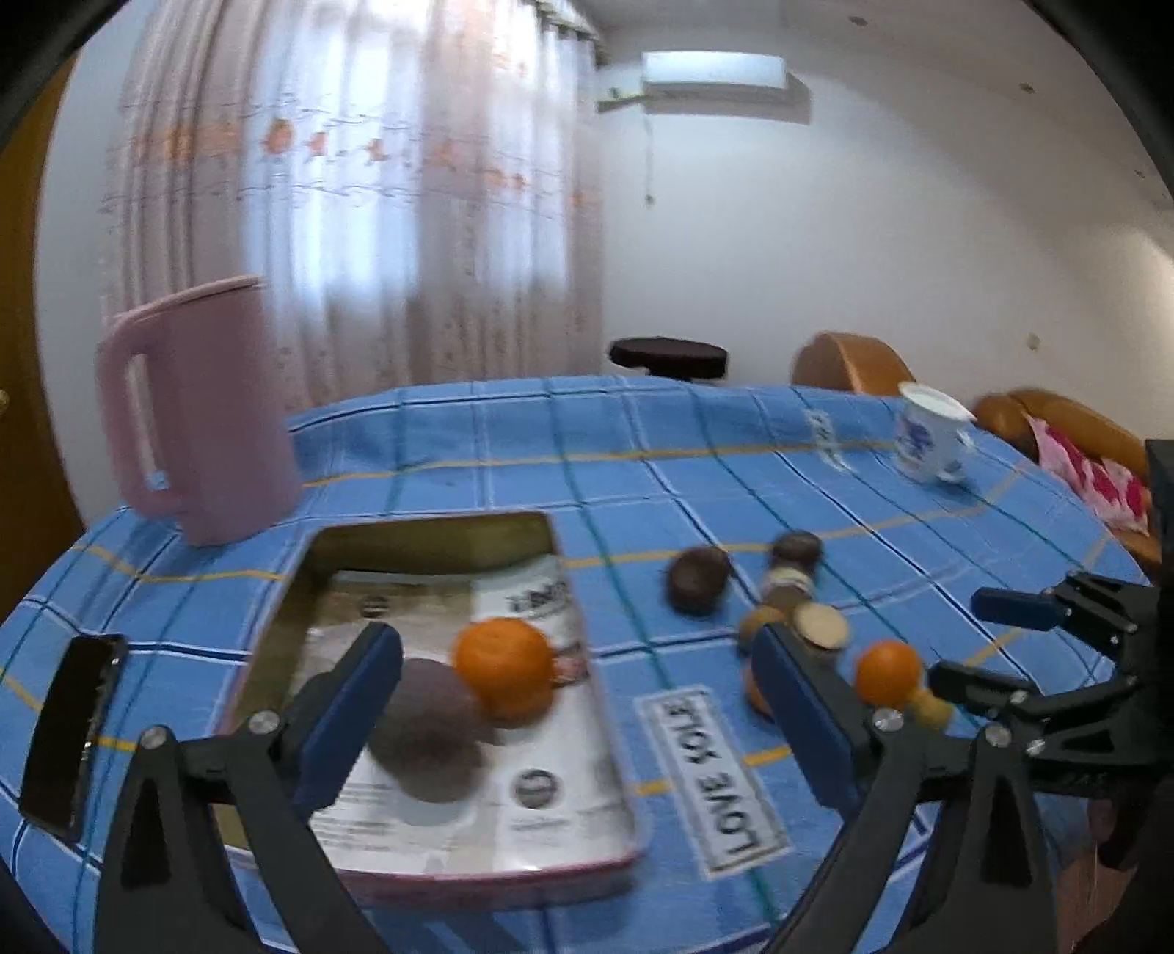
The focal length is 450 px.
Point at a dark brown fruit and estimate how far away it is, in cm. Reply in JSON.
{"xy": [698, 574], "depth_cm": 24.7}
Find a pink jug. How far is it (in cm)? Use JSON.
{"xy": [205, 346], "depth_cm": 24.1}
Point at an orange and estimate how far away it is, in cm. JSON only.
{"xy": [503, 657], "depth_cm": 17.7}
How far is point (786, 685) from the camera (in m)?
0.09
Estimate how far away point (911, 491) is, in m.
0.40
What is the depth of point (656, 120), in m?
1.88
